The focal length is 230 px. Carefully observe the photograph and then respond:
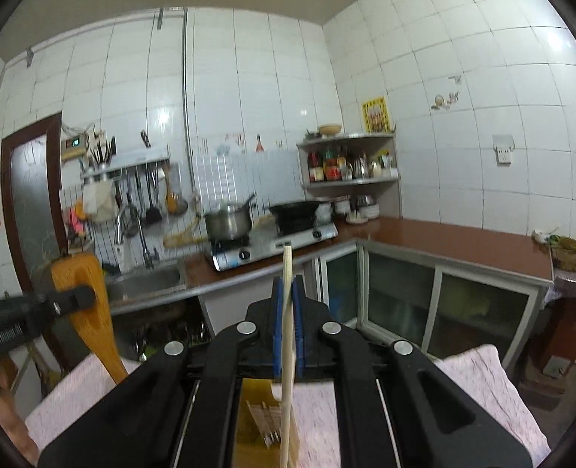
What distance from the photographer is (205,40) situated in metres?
1.160

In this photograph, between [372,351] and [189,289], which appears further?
[189,289]

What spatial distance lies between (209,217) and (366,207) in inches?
45.26

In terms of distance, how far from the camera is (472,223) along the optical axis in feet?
3.609

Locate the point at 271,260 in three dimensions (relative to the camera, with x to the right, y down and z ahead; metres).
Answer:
(-0.078, 0.127, 1.101)

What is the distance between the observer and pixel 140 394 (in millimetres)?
46

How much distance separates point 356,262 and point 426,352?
68.6 cm

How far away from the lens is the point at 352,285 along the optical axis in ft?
4.458

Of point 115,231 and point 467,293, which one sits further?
point 115,231

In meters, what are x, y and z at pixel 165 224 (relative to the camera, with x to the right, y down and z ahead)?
(-0.733, -0.052, 1.252)

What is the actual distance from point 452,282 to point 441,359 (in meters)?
0.465

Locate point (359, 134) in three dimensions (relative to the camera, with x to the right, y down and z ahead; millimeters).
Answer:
(485, -669, 1417)

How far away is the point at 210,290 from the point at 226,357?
915 millimetres

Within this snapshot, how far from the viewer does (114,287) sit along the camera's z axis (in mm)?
914

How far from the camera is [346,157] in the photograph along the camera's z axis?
1691mm

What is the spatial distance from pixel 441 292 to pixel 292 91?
169.8cm

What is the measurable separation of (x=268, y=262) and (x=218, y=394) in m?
1.041

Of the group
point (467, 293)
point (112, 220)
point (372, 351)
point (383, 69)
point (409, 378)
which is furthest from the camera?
point (383, 69)

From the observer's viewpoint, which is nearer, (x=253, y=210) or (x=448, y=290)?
(x=448, y=290)

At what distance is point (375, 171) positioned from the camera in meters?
1.489

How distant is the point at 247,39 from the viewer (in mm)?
1305

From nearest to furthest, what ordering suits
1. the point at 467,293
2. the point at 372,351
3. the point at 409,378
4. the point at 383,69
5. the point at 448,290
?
the point at 409,378 → the point at 372,351 → the point at 467,293 → the point at 448,290 → the point at 383,69

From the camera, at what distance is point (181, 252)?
4.433ft
